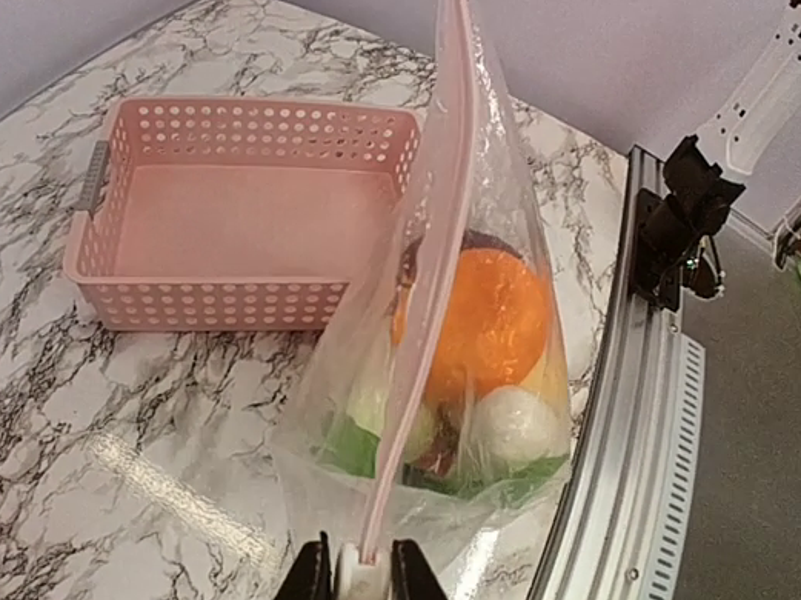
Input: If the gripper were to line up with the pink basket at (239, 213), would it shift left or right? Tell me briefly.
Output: Easy: left.
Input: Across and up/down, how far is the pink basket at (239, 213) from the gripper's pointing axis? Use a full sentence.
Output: It's 11.1 centimeters to the left and 4.3 centimeters down in the gripper's frame.
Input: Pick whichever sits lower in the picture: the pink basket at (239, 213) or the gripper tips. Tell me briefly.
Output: The gripper tips are lower in the picture.
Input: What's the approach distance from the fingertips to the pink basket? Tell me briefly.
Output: Roughly 39.7 centimeters ahead of the tips.
